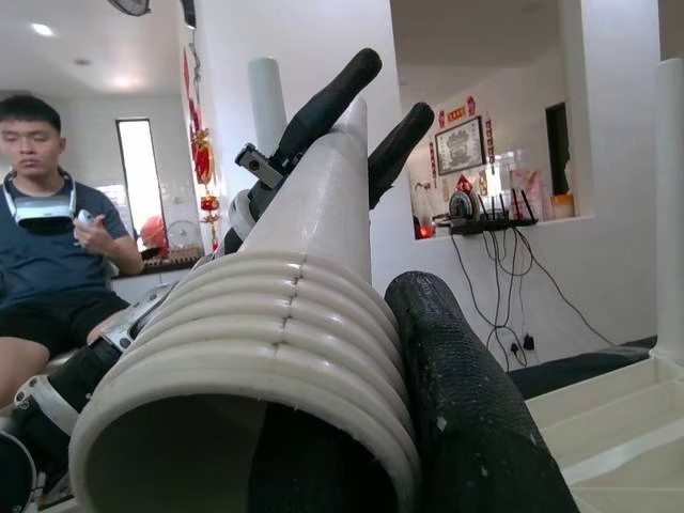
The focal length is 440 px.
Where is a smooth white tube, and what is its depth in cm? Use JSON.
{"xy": [262, 70], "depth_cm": 28.8}
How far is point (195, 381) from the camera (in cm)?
6.1
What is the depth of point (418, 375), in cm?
6.5
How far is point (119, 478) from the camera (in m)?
0.068
